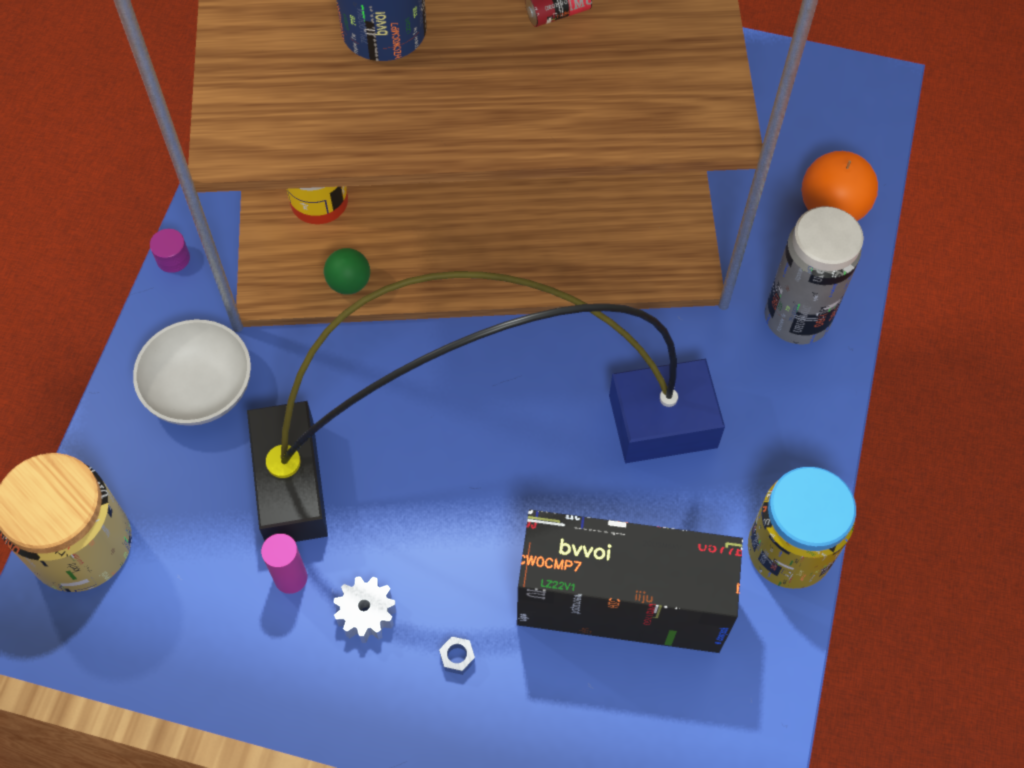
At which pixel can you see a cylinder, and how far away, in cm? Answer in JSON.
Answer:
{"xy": [284, 563], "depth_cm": 109.3}

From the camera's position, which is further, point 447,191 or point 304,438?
point 447,191

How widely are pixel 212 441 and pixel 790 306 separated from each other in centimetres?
52.7

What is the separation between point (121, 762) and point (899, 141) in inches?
36.87

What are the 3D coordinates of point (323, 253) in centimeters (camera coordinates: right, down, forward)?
(-17.8, -12.3, 129.1)

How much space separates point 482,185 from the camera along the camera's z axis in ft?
4.354

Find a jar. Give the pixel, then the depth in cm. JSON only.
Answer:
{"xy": [801, 527], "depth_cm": 107.1}

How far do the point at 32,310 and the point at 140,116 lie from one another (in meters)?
0.411

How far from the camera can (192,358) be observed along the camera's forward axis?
4.096 feet

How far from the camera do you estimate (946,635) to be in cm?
197.0

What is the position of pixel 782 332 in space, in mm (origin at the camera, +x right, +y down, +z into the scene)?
(248, -47, 1250)

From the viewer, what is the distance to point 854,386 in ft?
4.081

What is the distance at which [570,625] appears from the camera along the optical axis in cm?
111.9

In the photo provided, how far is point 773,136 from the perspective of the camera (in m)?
1.043

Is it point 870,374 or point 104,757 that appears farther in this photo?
point 870,374

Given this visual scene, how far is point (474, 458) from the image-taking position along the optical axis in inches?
47.62

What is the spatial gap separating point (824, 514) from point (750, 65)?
547 millimetres

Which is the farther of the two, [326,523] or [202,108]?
[326,523]

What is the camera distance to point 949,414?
83.88 inches
